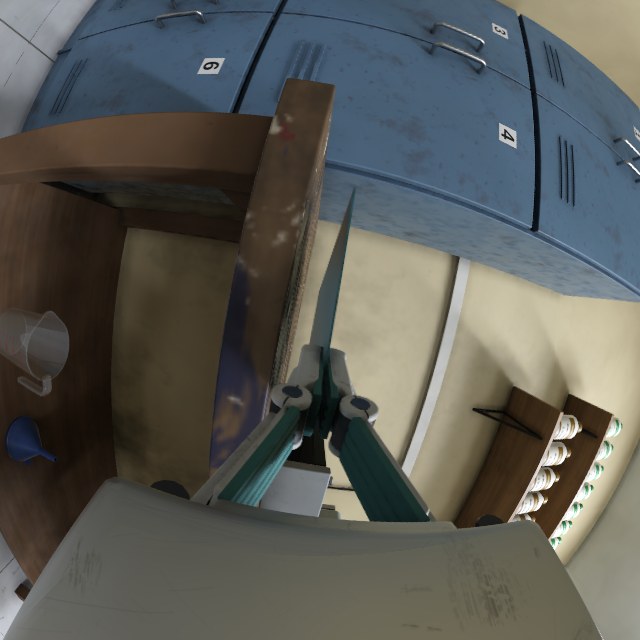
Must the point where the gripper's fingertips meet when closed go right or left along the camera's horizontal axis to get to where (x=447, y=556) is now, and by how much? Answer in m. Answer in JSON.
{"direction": "right", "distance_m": 0.023}

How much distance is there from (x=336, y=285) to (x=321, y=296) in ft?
0.43

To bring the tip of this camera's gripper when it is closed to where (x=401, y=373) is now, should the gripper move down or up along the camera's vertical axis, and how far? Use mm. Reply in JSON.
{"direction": "down", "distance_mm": 130}

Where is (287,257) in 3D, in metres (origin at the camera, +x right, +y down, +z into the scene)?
(-0.020, -0.038, 0.179)

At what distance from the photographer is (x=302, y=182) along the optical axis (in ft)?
0.57

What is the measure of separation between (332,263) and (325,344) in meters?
0.10

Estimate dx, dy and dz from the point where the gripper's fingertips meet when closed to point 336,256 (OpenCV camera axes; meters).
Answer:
(0.012, -0.079, 0.049)

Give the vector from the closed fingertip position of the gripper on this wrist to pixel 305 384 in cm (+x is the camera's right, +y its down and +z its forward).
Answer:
(-0.7, -0.3, -3.8)

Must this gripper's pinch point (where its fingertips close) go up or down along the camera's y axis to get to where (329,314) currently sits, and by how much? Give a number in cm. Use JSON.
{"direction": "up", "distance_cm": 3.5}

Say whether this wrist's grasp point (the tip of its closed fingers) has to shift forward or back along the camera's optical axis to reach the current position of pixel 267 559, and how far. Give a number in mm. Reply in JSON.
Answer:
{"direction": "back", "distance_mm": 134}

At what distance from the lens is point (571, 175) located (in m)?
0.41

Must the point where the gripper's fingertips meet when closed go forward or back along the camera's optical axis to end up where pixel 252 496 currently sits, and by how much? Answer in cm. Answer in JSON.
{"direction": "back", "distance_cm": 8.9}

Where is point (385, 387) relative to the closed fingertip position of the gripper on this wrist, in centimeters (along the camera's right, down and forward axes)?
(19.8, 17.3, 71.1)

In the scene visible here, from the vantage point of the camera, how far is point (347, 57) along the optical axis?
1.222 ft

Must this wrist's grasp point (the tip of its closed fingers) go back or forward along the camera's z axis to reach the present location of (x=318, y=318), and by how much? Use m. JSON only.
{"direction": "forward", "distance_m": 0.115}

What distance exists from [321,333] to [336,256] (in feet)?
0.19

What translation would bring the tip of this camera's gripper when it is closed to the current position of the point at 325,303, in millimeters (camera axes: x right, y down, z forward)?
(4, -45, 65)

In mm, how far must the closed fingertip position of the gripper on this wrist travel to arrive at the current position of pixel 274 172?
128

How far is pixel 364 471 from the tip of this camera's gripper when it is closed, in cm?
7.7

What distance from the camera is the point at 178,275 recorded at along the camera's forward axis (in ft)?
2.69
